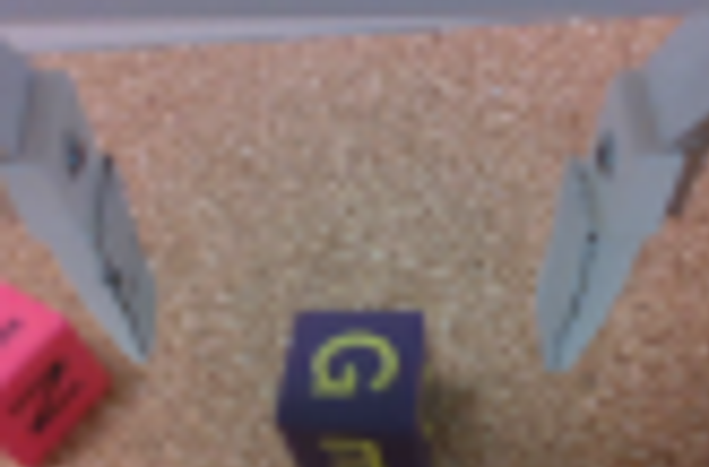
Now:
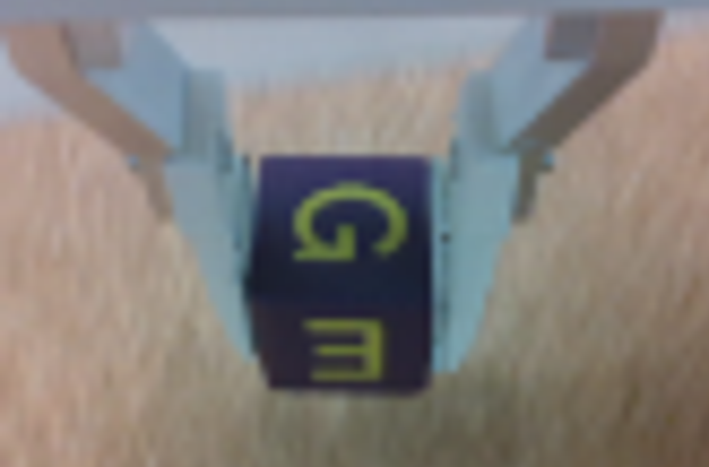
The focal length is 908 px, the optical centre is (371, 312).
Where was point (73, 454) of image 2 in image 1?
[223, 323]
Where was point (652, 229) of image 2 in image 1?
out of view
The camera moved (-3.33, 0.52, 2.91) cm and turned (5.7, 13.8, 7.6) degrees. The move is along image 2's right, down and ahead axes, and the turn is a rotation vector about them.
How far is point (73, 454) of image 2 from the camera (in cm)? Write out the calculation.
In image 1: (223, 323)
Lens distortion: small
With the camera's turn undone = (223, 323) rotated by (-5.7, -13.8, -7.6) degrees = (-8, 455)
Shift in x = -8 − 73 = -81 px
Pixels from centre = -8 − 371 = -379 px
Depth = (focal length × move right − pixels from centre × move ahead) / shift = (908 × (-3.33) − (-379) × 2.91) / (-81) = (-3023.64 − (-1102.89)) / (-81) = -1920.75 / (-81) = 23.7 cm
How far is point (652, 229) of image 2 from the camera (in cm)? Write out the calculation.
In image 1: out of view, so can't triangulate
Depth by eye ≈ 27.3 cm
